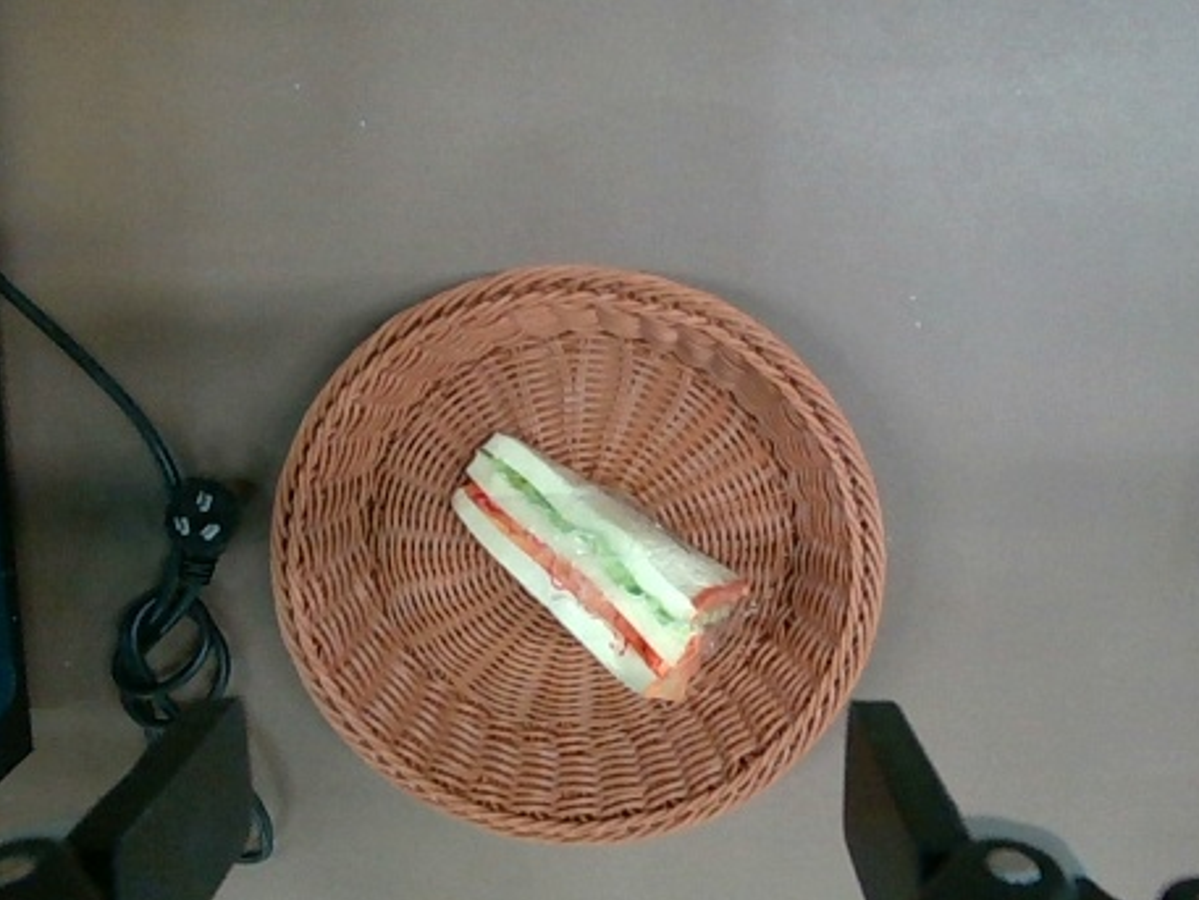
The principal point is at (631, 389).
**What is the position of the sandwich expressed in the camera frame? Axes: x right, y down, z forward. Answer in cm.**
[-1.3, 7.6, 44.6]

